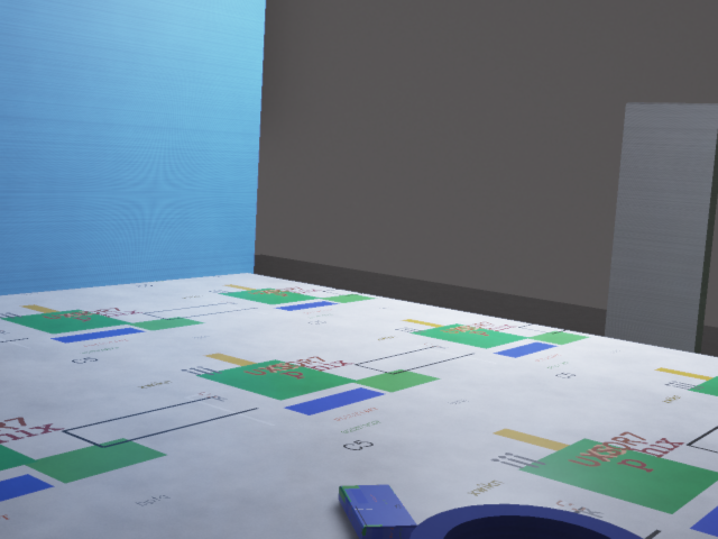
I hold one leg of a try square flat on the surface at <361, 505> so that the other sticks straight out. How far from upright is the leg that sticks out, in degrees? 0
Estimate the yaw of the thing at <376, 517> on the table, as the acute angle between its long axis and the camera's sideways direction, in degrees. 77
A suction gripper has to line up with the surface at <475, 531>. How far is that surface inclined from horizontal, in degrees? 90
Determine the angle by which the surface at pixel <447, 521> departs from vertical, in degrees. 90
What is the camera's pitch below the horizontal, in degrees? 7
